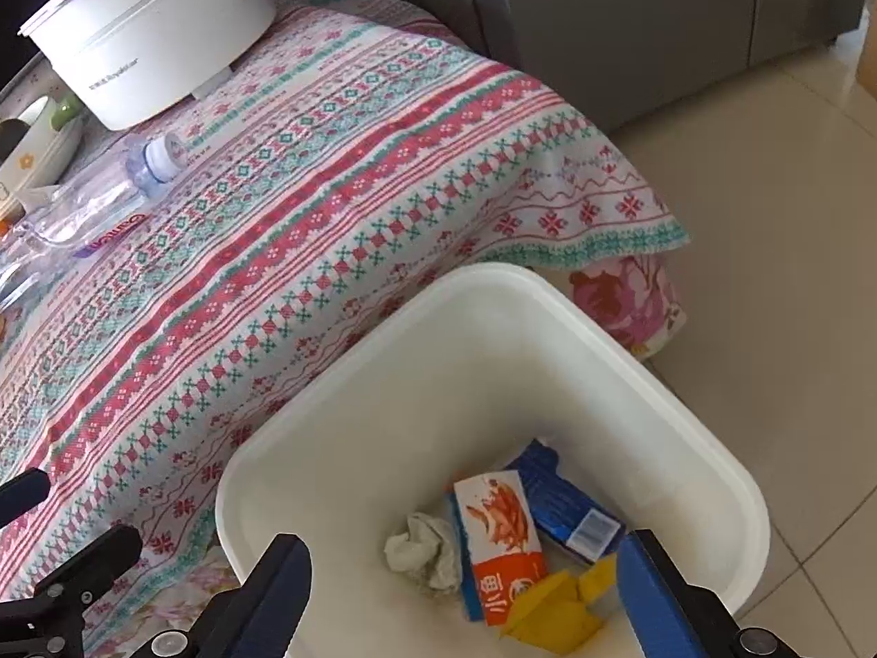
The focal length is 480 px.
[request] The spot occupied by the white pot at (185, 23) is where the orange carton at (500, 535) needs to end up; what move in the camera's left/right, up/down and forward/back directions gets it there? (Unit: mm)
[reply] left 271 / up 433 / back 89
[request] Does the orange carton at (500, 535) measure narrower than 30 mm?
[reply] nope
